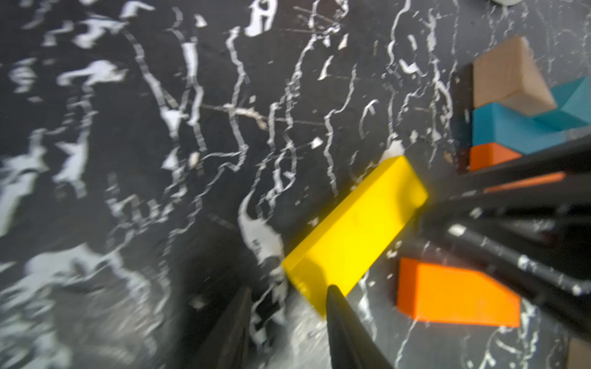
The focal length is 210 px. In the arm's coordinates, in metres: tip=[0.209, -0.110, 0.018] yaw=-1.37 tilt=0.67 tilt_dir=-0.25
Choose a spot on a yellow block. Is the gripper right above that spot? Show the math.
Yellow block: pixel (337, 252)
Going straight down, the gripper lands at: (281, 286)
Offset right in the image ≈ 0.022 m
Offset up in the image ≈ 0.019 m
Image right, in the arm's axes = (cos(yaw), sin(yaw)) = (cos(-1.37), sin(-1.37)) = (0.199, -0.980)
Image up, in the arm's axes = (-sin(yaw), cos(yaw)) = (0.980, 0.199)
Move = offset right × image right + offset up × image up = 0.022 × (0.199, -0.980) + 0.019 × (0.980, 0.199) = (0.023, -0.018) m
New position = tip + move = (0.209, -0.110) + (0.023, -0.018) = (0.232, -0.128) m
Length of the move = √(0.023² + (-0.018)²) = 0.029 m
Lined up (within 0.02 m)? 0.029 ≥ 0.02, so no
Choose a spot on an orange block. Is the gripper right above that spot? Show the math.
Orange block: pixel (442, 294)
Going straight down, the gripper lands at: (281, 286)
Offset right in the image ≈ 0.091 m
Offset up in the image ≈ -0.008 m
Image right, in the arm's axes = (cos(yaw), sin(yaw)) = (cos(-1.37), sin(-1.37)) = (0.199, -0.980)
Image up, in the arm's axes = (-sin(yaw), cos(yaw)) = (0.980, 0.199)
Move = offset right × image right + offset up × image up = 0.091 × (0.199, -0.980) + (-0.008) × (0.980, 0.199) = (0.010, -0.091) m
New position = tip + move = (0.209, -0.110) + (0.010, -0.091) = (0.219, -0.201) m
Length of the move = √(0.010² + (-0.091)²) = 0.092 m
Lined up (within 0.02 m)? 0.092 ≥ 0.02, so no
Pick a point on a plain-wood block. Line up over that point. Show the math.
Plain-wood block: pixel (509, 83)
Going straight down, the gripper lands at: (281, 286)
Offset right in the image ≈ 0.158 m
Offset up in the image ≈ 0.119 m
Image right, in the arm's axes = (cos(yaw), sin(yaw)) = (cos(-1.37), sin(-1.37)) = (0.199, -0.980)
Image up, in the arm's axes = (-sin(yaw), cos(yaw)) = (0.980, 0.199)
Move = offset right × image right + offset up × image up = 0.158 × (0.199, -0.980) + 0.119 × (0.980, 0.199) = (0.148, -0.131) m
New position = tip + move = (0.209, -0.110) + (0.148, -0.131) = (0.357, -0.241) m
Length of the move = √(0.148² + (-0.131)²) = 0.198 m
Lined up before the move (within 0.02 m)? 0.198 ≥ 0.02, so no
